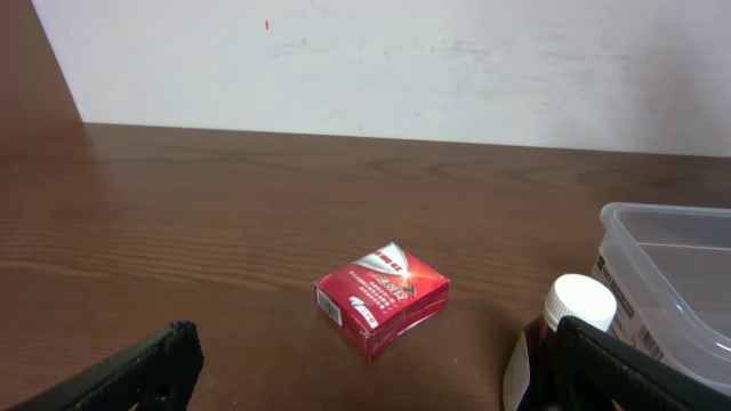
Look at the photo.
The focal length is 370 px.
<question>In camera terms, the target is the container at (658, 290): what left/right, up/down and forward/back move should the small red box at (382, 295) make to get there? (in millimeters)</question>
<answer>right: 164, then up: 16, then back: 59</answer>
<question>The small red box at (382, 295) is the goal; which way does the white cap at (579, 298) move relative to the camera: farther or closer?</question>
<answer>farther</answer>
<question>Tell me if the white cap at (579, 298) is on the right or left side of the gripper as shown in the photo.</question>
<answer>right</answer>
